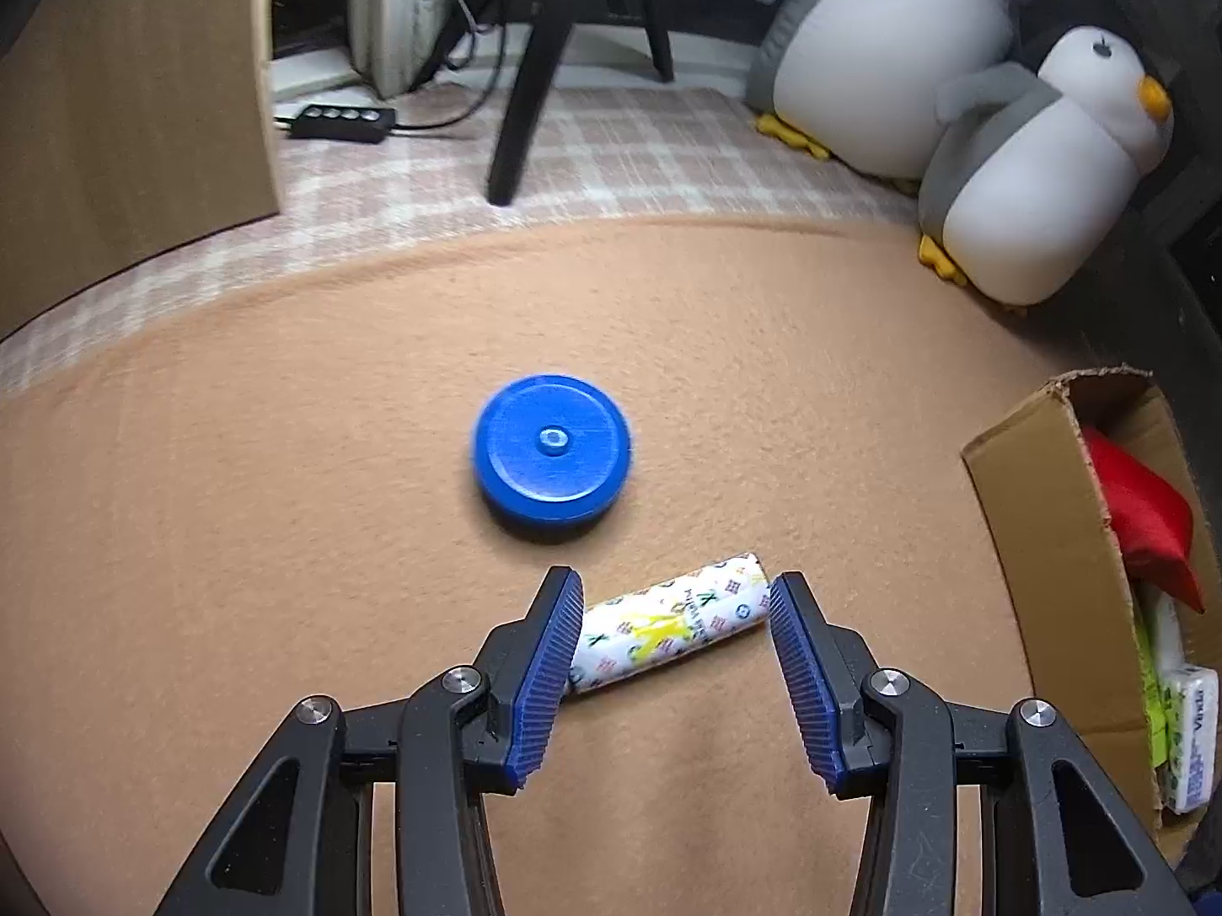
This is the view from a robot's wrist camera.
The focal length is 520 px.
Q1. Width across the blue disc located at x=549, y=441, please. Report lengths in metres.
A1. Roughly 0.048 m.

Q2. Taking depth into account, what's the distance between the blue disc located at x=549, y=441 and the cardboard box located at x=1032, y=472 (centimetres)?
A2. Somewhere around 19.3 cm.

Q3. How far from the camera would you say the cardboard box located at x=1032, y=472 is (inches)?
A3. 7.2 in or so.

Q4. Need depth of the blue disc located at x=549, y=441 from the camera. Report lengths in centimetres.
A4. 15.5 cm from the camera.

